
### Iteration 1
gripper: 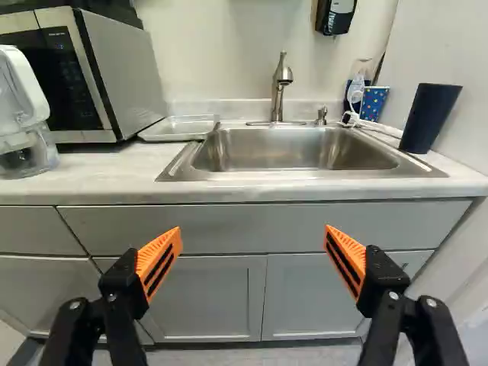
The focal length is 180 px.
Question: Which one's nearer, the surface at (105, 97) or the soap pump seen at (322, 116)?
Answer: the surface at (105, 97)

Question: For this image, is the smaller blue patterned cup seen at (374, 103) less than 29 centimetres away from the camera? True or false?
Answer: false


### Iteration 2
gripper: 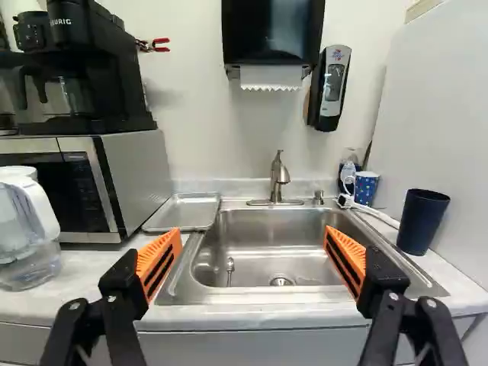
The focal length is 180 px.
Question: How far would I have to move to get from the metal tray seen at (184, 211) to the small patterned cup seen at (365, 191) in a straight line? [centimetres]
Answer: 75.7 centimetres

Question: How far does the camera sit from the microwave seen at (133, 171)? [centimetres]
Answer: 55.8 centimetres

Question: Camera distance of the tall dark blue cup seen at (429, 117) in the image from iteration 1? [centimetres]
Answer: 44.0 centimetres


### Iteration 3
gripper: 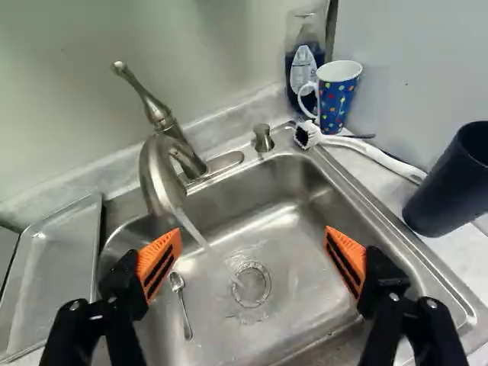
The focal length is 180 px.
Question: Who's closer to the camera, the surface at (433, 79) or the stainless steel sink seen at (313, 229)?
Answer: the surface at (433, 79)


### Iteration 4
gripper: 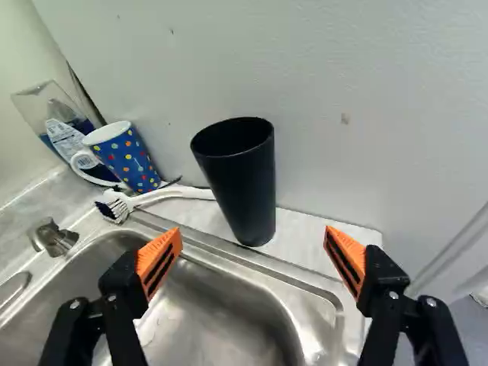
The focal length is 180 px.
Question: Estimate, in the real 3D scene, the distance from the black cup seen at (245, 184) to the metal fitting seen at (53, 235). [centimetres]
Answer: 38.0 centimetres

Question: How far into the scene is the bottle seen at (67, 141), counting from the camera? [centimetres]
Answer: 34.0 centimetres

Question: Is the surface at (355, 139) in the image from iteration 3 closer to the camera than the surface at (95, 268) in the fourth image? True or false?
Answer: false

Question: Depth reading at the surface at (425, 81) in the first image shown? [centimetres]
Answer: 52.7 centimetres

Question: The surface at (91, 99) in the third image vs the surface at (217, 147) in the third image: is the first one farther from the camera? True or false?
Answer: false

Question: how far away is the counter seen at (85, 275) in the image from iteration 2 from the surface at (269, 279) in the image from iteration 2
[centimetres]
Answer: 55.8 centimetres

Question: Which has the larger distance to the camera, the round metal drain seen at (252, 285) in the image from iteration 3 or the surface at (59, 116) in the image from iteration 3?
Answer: the round metal drain seen at (252, 285) in the image from iteration 3

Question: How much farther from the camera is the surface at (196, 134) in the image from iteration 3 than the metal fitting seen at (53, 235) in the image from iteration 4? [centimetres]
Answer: 17.7 centimetres

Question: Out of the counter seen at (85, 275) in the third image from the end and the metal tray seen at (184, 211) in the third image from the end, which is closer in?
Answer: the counter

